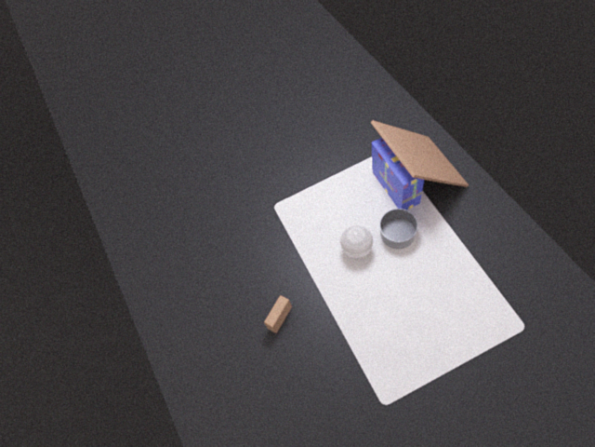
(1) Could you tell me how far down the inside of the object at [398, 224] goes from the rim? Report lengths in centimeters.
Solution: 2.8
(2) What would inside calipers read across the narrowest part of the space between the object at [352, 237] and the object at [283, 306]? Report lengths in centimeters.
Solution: 12.5
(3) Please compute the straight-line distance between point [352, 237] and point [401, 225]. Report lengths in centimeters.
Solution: 10.9
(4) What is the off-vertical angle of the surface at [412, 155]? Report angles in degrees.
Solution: 44
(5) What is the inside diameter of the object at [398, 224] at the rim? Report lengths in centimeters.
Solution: 6.2
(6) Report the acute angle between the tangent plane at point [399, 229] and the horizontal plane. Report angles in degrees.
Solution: 0
